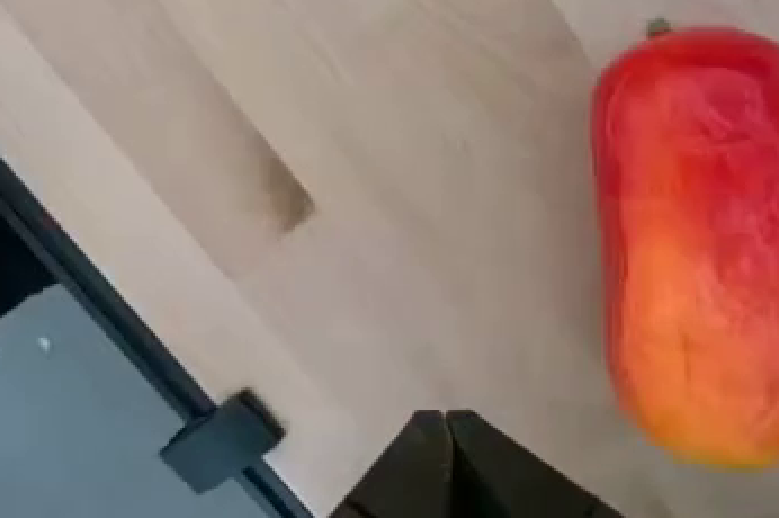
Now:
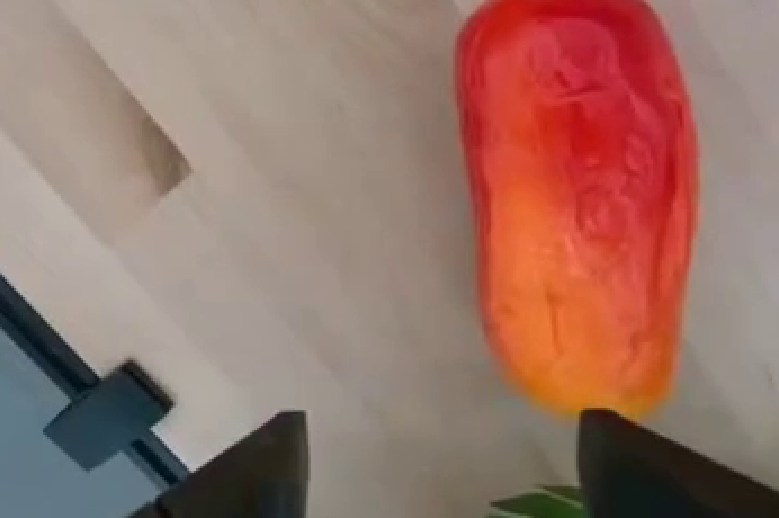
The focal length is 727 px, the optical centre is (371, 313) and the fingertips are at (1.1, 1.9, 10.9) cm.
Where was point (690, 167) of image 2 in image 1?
out of view
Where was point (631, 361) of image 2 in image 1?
[768, 410]
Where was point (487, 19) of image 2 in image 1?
[628, 69]
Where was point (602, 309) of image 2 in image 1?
[739, 357]
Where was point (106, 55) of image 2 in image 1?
[241, 101]
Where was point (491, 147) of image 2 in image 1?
[630, 194]
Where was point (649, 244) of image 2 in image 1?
out of view
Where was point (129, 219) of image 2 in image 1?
[253, 254]
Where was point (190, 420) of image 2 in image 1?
[301, 449]
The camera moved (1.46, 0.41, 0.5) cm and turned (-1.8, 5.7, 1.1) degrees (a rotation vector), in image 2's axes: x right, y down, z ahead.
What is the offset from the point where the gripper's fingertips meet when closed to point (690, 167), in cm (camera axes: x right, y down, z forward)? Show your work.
Match in image 1: out of view, so can't triangulate
Depth ≈ 16.3 cm
Right of the camera = (x - centre x) * depth / focal length = (690 - 371) * 16.3 / 727 = 7.2 cm
Down from the camera = (y - centre y) * depth / focal length = (167 - 313) * 16.3 / 727 = -3.3 cm
Offset = (right, down, depth) - fingertips = (7.2, -3.3, 16.3) - (1.1, 1.9, 10.9) = (6.1, -5.2, 5.4) cm
Between the fingers? no
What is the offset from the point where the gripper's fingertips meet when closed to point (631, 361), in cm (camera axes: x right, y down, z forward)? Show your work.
Match in image 1: (768, 410)
Lens distortion: small
Corrected for the turn = (768, 410) rotated by (1.8, -5.7, -1.1) degrees = (679, 376)
Disparity in x = 679 - 631 = 48 px
Pixels from centre = 679 - 371 = 308 px
Depth = (focal length * move right - pixels from centre * move ahead) / disparity = (727 * 1.46 - 308 * 0.5) / 48 = (1061.42 - 154) / 48 = 907.42 / 48 = 18.9 cm
Right of the camera = (x - centre x) * depth / focal length = (631 - 371) * 18.9 / 727 = 6.8 cm
Down from the camera = (y - centre y) * depth / focal length = (361 - 313) * 18.9 / 727 = 1.2 cm
Offset = (right, down, depth) - fingertips = (6.8, 1.2, 18.9) - (1.1, 1.9, 10.9) = (5.7, -0.7, 8.0) cm
Between the fingers? no
